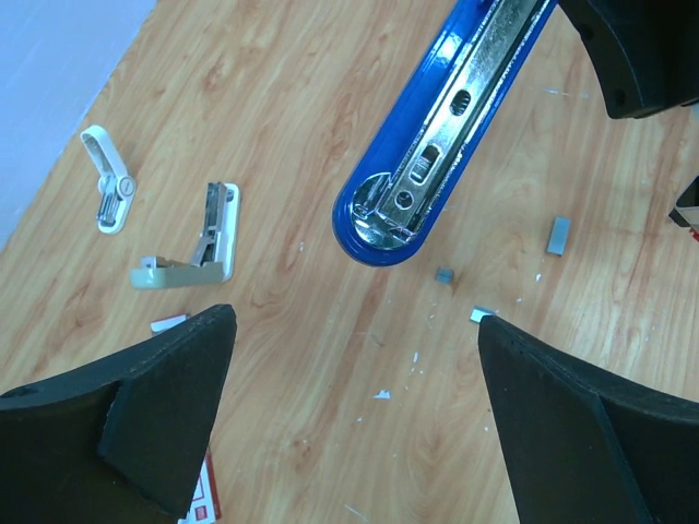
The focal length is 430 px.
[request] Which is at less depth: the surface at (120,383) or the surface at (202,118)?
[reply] the surface at (120,383)
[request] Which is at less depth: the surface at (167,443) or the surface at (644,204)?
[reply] the surface at (167,443)
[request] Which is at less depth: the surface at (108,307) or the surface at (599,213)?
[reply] the surface at (599,213)
